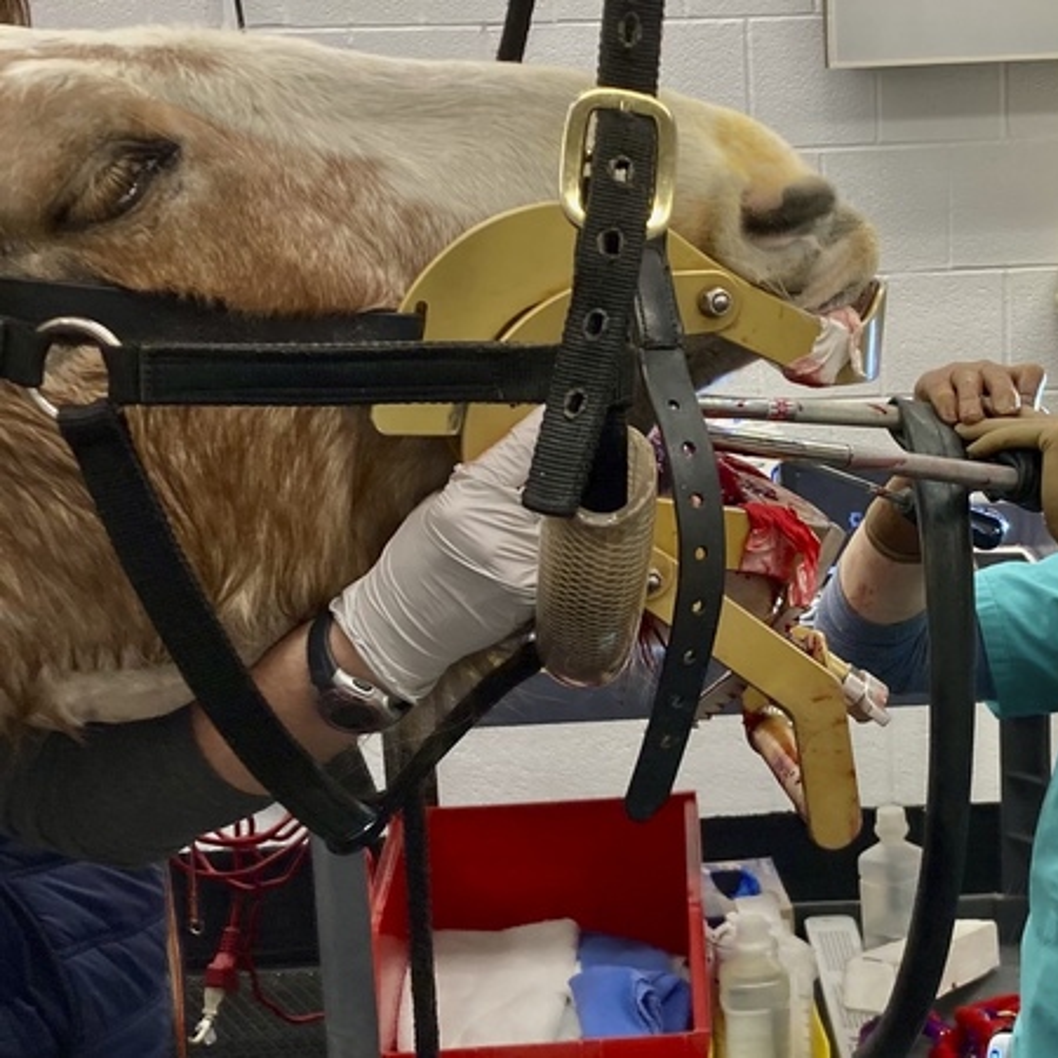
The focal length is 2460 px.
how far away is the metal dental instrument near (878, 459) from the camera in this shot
4.1 feet

